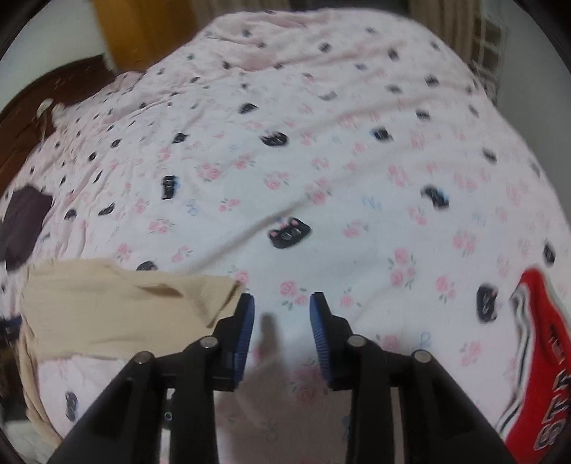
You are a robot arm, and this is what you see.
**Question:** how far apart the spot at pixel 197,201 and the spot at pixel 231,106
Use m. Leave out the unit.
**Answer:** 0.195

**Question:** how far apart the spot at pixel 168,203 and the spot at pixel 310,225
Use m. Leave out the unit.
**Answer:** 0.147

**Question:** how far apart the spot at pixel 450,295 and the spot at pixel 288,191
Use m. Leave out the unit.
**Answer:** 0.153

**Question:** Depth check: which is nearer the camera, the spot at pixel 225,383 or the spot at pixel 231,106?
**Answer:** spot at pixel 225,383

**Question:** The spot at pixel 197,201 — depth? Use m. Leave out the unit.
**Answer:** 0.203

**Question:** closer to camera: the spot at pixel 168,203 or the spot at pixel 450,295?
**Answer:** spot at pixel 450,295

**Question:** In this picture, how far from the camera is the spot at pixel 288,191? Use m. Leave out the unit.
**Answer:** 0.189

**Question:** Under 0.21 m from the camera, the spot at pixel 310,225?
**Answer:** yep

